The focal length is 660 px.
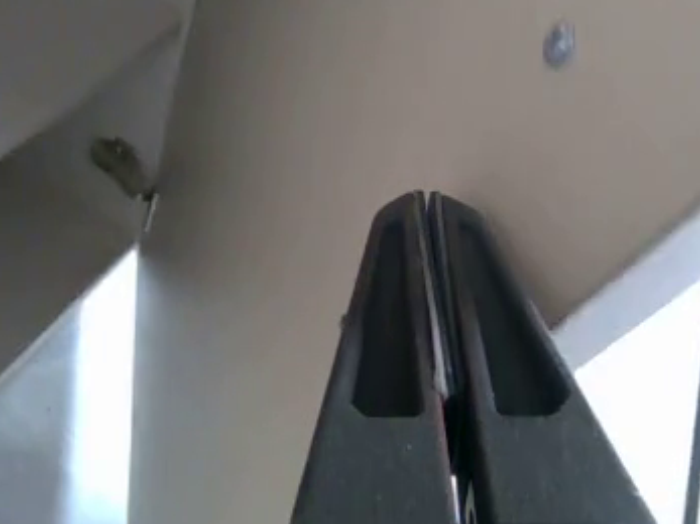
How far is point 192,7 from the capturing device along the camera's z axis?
1.523 feet

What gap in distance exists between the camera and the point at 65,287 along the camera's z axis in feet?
1.964

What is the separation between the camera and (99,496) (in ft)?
2.204

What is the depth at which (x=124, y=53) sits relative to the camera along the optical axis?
1.373 ft
